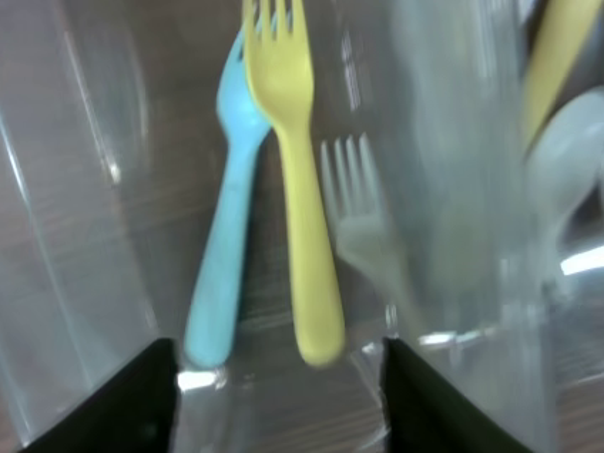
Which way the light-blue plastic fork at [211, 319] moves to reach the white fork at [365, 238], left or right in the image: right.
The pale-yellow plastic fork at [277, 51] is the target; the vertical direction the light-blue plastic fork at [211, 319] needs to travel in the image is up.
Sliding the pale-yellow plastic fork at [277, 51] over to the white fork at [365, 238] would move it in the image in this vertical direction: down.
